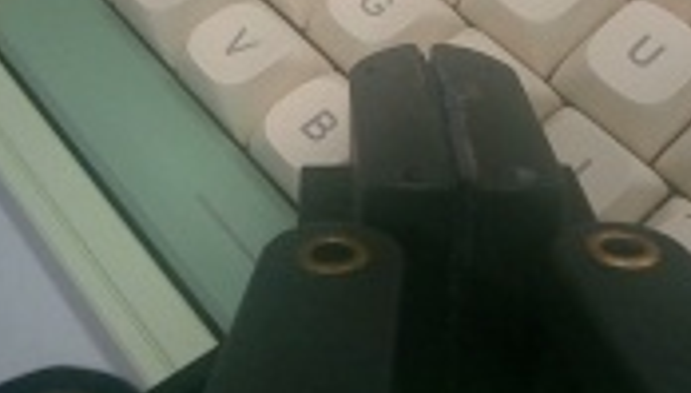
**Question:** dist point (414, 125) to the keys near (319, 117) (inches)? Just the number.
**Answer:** 1.3

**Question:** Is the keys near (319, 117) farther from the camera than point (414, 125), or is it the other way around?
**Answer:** keys near (319, 117)

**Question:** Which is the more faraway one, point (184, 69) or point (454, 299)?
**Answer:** point (184, 69)

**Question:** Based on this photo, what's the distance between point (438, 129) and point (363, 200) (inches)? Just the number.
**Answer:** 0.5

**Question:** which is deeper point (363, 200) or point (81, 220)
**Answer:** point (81, 220)

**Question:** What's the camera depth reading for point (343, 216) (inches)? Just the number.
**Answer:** 3.4

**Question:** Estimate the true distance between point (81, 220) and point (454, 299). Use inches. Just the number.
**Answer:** 2.6

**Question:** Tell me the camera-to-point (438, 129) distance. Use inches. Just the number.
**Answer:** 3.4

